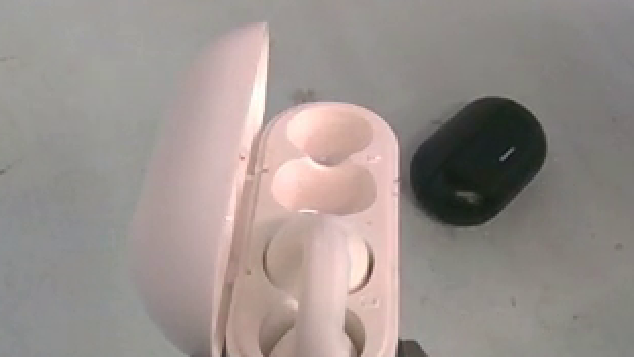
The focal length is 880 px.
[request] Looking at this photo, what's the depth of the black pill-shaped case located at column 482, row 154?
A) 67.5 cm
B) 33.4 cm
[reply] B
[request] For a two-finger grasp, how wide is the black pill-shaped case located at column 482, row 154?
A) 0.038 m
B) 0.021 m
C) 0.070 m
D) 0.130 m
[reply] A
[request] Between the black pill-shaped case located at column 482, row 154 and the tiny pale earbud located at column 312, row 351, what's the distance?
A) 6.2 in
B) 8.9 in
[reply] B
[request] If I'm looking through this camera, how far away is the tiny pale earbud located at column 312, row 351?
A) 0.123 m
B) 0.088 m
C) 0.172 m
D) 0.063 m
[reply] A
